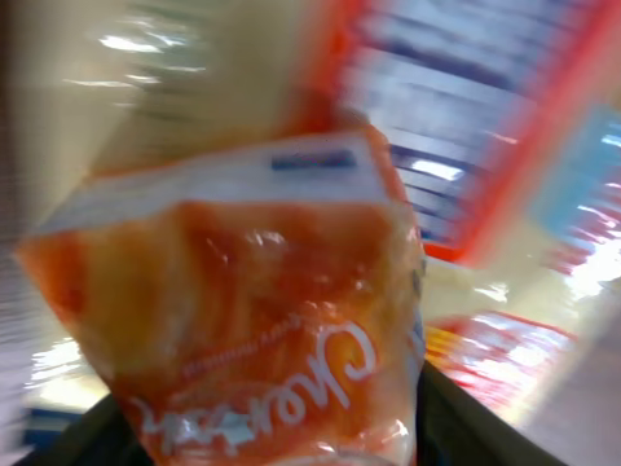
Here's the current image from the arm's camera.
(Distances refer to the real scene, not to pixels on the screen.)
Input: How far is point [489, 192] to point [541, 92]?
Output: 0.025 m
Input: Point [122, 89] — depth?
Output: 0.092 m
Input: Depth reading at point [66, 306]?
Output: 0.066 m
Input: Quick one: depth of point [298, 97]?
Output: 0.093 m
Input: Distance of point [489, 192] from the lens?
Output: 0.106 m
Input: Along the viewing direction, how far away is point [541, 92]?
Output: 0.097 m
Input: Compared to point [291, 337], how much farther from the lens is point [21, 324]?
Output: 0.048 m
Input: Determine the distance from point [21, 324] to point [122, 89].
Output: 0.076 m
